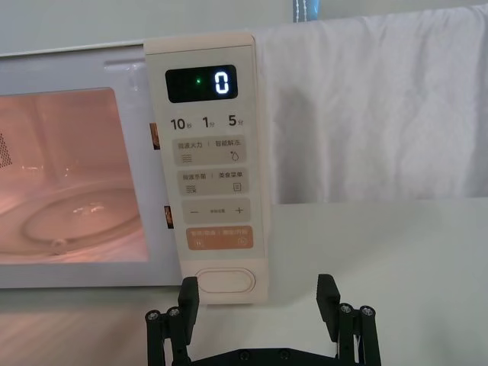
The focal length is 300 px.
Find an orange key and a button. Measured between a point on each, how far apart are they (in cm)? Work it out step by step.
Orange key: pixel (219, 239), depth ~ 26.8 cm
Button: pixel (226, 281), depth ~ 28.5 cm
Offset in the image plane ~ 4.4 cm
Depth offset = 28.5 - 26.8 = 1.7 cm
Distance = sqrt(offset in the image plane**2 + depth offset**2) = sqrt(4.4**2 + 1.7**2) = 4.7 cm
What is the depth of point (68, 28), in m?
0.766
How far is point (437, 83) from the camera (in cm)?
52.5
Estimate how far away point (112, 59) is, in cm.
22.0
